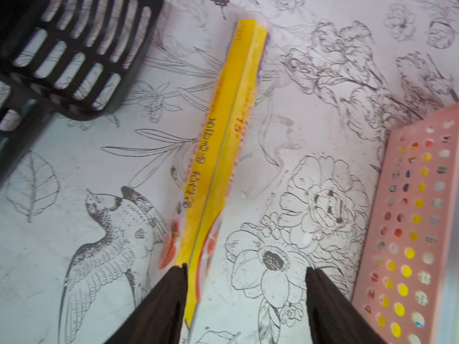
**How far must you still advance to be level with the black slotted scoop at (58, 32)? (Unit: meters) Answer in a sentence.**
Counting only the direction the gripper points, the black slotted scoop at (58, 32) is ahead of the jaw tips by 0.146 m.

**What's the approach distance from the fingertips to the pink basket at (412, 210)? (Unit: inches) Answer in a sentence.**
The axial distance from the jaws to the pink basket at (412, 210) is 3.7 in.

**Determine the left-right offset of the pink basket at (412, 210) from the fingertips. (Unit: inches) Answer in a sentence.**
To be in line with the pink basket at (412, 210), the fingertips should slide 6.1 in right.

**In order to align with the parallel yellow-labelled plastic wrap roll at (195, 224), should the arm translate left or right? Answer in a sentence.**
In this image, the parallel yellow-labelled plastic wrap roll at (195, 224) sits on the gripper's left.

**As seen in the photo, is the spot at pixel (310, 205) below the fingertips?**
No.

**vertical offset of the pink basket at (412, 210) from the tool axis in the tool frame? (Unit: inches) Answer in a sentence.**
In gripper coordinates, the vertical correction needed to align with the pink basket at (412, 210) is 1.7 in down.

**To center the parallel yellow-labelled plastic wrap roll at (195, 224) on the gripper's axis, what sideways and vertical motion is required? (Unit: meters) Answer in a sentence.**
To line the gripper up with the parallel yellow-labelled plastic wrap roll at (195, 224) in its own frame, it should move 0.038 m left and 0.021 m down.

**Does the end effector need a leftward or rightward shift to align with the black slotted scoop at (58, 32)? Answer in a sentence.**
The lateral correction needed for the black slotted scoop at (58, 32) is to the left.

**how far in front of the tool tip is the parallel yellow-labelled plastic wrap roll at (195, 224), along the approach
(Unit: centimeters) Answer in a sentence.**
The along-axis distance from the fingertips to the parallel yellow-labelled plastic wrap roll at (195, 224) works out to 5.5 cm.

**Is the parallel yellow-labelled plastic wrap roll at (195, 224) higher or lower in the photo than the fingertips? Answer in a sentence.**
In the photo, the parallel yellow-labelled plastic wrap roll at (195, 224) appears higher than the fingertips.

